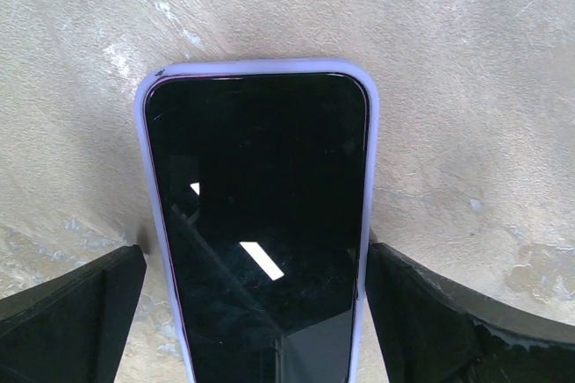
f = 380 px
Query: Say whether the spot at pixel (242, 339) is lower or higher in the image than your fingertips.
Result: Lower.
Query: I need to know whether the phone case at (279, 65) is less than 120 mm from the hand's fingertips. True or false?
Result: True.
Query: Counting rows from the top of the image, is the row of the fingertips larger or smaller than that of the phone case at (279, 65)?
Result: Larger.
